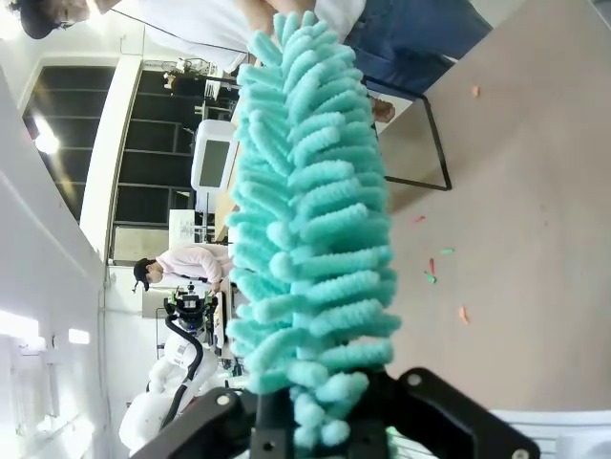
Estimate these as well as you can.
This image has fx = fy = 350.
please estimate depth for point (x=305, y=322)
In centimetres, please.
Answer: Looks like 10.0 cm.
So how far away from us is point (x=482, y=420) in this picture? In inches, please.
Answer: I'd say 3.1 in.
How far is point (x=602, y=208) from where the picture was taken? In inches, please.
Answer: The camera is 12.0 in from point (x=602, y=208).
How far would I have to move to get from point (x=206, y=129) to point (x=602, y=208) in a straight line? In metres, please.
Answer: About 0.594 m, straight-line.
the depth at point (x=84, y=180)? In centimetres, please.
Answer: The depth is 454.5 cm.
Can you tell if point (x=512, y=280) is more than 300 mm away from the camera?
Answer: yes
